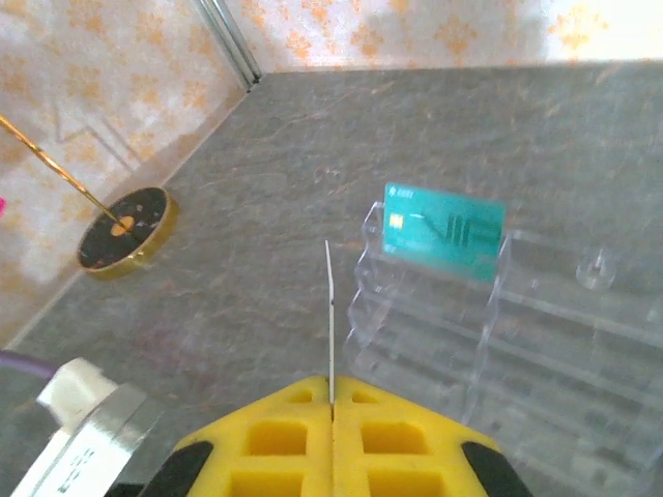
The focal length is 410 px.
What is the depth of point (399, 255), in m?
0.303
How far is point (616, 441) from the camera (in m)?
0.244
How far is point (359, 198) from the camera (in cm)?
46.0
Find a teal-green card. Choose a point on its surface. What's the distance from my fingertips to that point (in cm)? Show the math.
Where the fingertips would meet: at (337, 397), depth ≈ 9.3 cm
Teal-green card: at (440, 230), depth ≈ 27.8 cm
Forward = object depth - fingertip depth = 27.8 - 9.3 = 18.5 cm
Right of the fingertips ≈ 7.2 cm
Down from the fingertips ≈ -4.5 cm
Straight-line distance = √(forward² + right² + down²) = √(18.5² + 7.2² + (-4.5)²) = 20.4 cm
